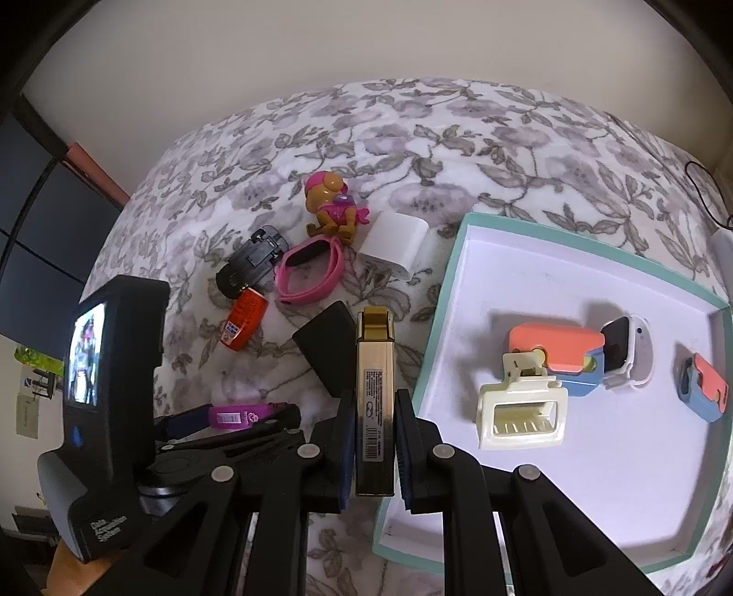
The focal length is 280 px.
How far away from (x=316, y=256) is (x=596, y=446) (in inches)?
10.59

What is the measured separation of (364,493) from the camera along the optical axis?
9.6 centimetres

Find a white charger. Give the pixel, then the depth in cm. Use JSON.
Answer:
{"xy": [396, 250], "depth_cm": 19.3}

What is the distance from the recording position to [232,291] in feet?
0.771

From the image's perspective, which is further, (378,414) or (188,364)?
(188,364)

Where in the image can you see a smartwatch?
(626, 350)

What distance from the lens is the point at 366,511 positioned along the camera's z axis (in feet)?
0.531

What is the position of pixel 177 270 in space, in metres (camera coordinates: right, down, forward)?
(-0.250, -0.068, 0.297)

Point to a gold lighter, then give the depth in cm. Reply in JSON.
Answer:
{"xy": [375, 389], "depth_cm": 11.0}

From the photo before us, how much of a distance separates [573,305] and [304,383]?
0.688 ft

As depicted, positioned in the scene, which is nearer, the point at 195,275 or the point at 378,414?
the point at 378,414

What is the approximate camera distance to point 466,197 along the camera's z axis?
222mm

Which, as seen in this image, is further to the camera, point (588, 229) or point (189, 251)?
point (189, 251)

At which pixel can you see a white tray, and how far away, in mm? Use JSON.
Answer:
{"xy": [439, 311], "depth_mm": 170}

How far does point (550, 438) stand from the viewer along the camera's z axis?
123 mm

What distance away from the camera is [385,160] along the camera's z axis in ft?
0.850

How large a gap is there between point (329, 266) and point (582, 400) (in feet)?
0.730

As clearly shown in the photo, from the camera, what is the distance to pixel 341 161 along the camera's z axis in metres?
0.278

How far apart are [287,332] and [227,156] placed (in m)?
0.375

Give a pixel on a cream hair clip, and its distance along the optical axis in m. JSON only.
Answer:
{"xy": [519, 413], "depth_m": 0.134}

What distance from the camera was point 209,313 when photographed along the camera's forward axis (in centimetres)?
25.5

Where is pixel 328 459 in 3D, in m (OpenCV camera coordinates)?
(-0.013, 0.040, 0.076)
